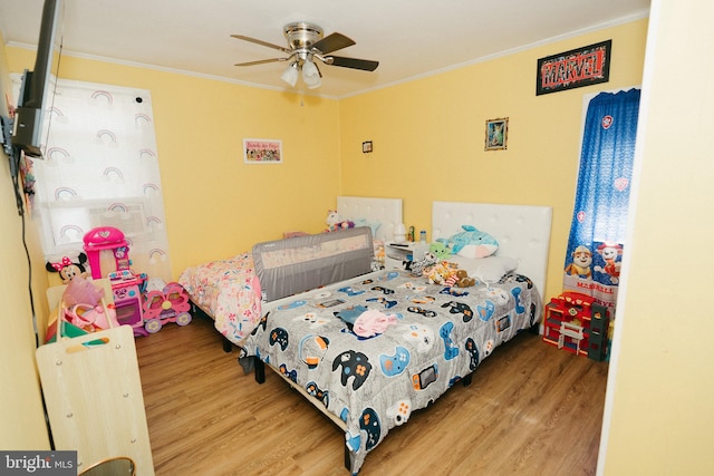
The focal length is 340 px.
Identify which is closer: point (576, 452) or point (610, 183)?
point (576, 452)

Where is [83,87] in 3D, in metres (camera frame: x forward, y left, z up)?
(2.95, 2.41, 1.33)

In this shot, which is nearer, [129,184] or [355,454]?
[355,454]

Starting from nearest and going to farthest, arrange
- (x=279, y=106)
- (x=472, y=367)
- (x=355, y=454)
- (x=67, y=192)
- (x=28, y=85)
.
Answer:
1. (x=28, y=85)
2. (x=355, y=454)
3. (x=472, y=367)
4. (x=67, y=192)
5. (x=279, y=106)

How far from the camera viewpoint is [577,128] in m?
2.71

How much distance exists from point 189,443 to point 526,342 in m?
2.67

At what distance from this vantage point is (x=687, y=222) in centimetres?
81

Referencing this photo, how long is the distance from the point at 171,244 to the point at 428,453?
10.3ft

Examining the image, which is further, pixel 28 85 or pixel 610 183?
pixel 610 183

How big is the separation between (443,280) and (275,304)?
1403 millimetres

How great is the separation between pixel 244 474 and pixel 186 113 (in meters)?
3.33

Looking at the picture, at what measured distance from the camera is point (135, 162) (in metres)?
3.28

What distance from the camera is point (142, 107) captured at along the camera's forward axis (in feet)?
10.7

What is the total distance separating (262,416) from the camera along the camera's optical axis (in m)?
2.13

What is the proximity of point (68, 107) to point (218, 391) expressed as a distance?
2749 millimetres

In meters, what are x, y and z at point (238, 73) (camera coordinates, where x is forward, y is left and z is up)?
(3.53, 1.25, 1.74)

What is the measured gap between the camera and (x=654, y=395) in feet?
2.93

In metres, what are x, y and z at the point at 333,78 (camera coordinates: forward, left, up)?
(3.77, 0.27, 1.79)

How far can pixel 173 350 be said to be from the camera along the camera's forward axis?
2977 millimetres

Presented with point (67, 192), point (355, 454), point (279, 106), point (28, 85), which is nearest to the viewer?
point (28, 85)

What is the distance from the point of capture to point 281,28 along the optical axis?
249 centimetres

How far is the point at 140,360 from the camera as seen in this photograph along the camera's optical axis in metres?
2.83

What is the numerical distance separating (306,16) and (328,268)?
6.50 feet
